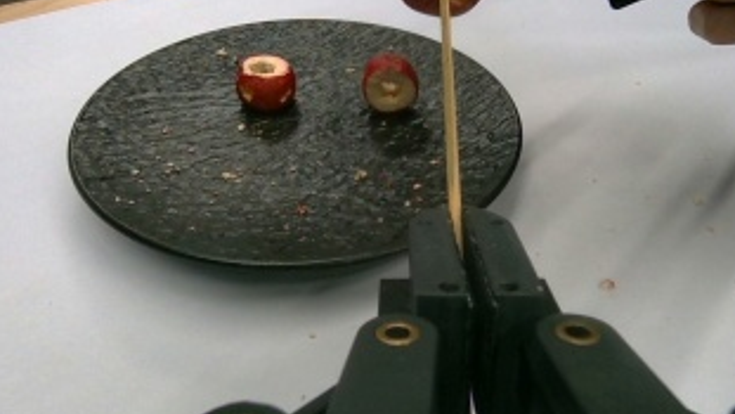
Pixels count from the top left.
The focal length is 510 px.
The estimated depth of the round black speckled stone plate @ column 291, row 190 from the camera is 22.5 cm.
The width across the red fruit chunk @ column 388, row 72 works out to 2.8 cm.
The z-distance from the camera to the red fruit chunk @ column 388, row 72 is 25.8 cm.
